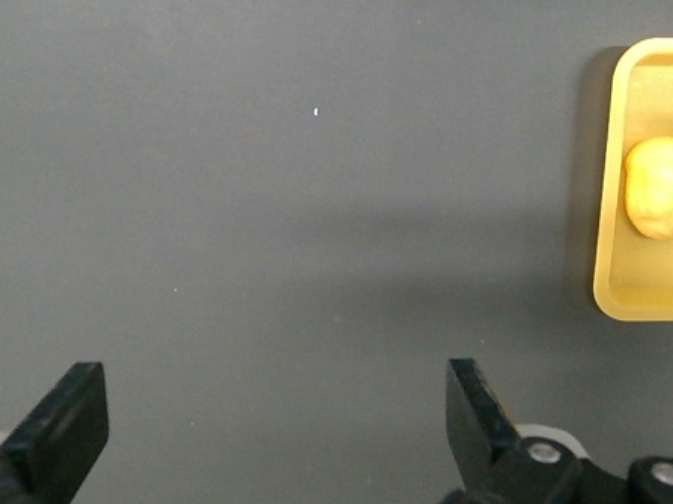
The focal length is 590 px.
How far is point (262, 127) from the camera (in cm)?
54.3
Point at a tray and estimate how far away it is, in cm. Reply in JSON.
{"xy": [618, 188], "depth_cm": 55.1}
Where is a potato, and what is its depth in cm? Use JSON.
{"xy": [664, 188], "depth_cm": 50.4}
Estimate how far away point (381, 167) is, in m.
0.55
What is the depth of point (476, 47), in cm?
53.4
